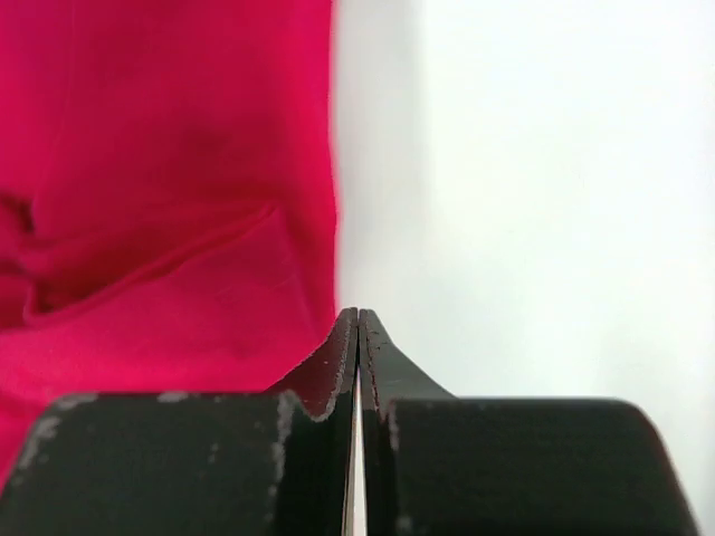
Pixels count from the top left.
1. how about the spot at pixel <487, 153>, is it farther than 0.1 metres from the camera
Yes.
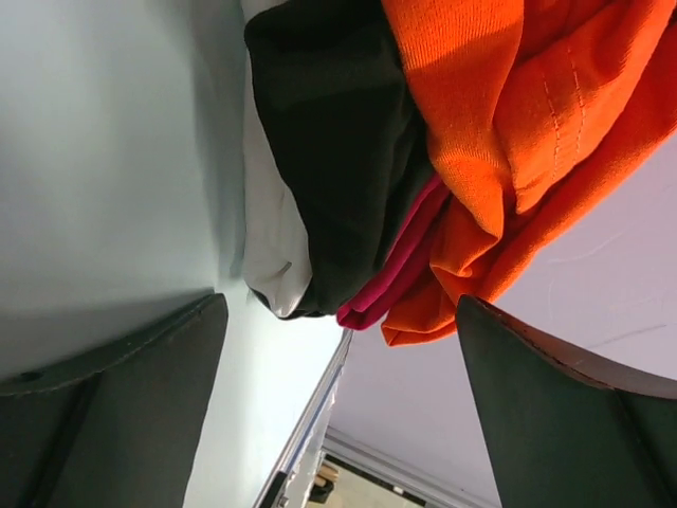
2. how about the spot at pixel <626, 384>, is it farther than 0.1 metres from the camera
No.
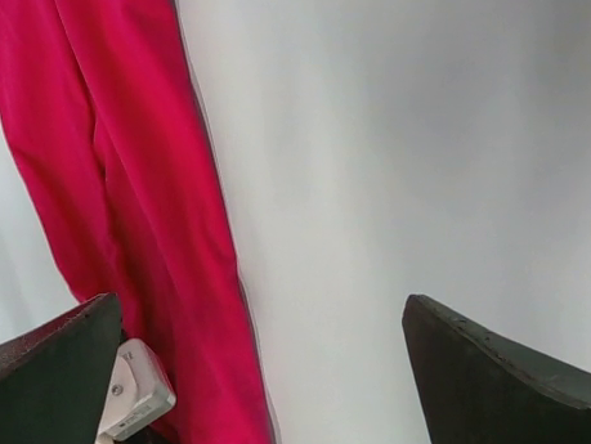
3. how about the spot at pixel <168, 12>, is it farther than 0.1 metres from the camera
Yes.
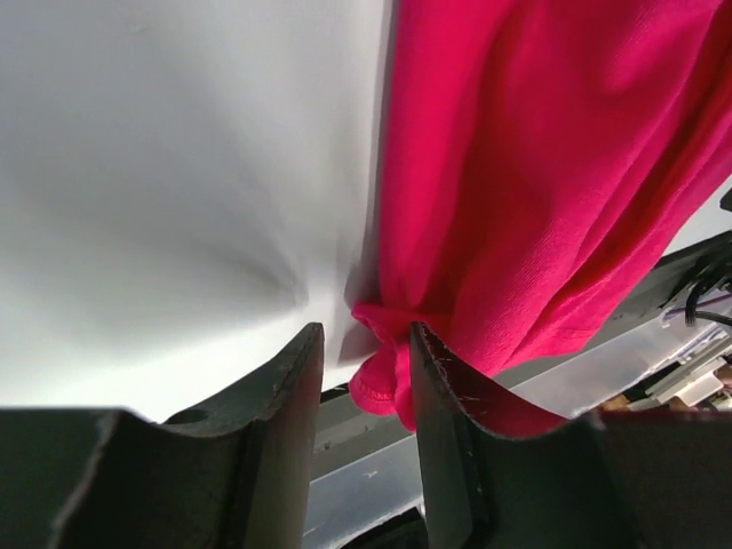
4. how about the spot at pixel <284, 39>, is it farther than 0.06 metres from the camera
Yes.
